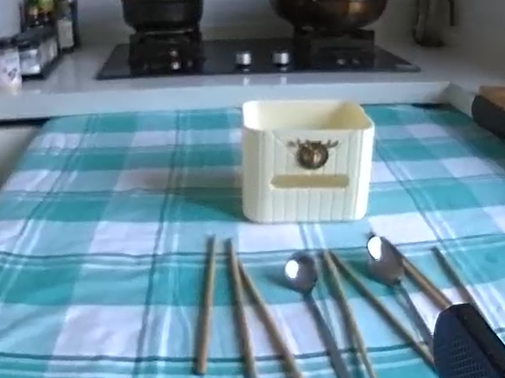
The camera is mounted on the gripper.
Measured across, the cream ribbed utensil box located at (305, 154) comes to 0.160 meters.
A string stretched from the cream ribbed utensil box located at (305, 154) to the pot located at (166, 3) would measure 0.746 meters.
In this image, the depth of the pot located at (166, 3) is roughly 1.247 meters.
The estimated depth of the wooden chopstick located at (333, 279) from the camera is 0.549 meters.
